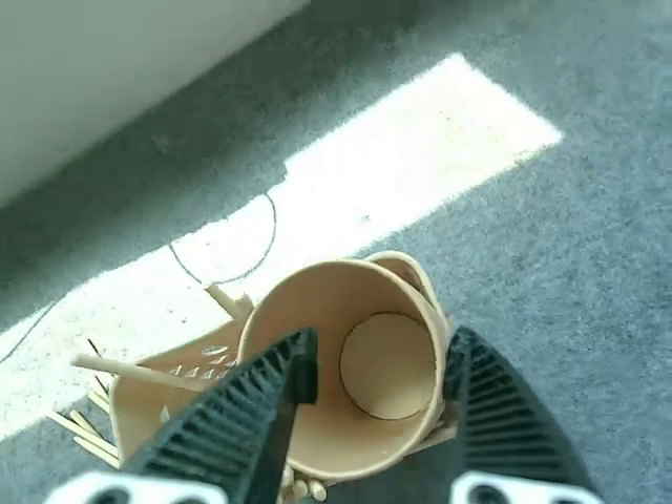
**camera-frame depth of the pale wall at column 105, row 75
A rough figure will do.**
Approximately 415 mm.

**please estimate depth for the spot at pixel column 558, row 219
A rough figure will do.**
Approximately 335 mm.

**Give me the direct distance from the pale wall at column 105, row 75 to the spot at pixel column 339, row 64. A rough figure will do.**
Approximately 205 mm.

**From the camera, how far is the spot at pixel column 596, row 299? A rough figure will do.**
Approximately 314 mm.

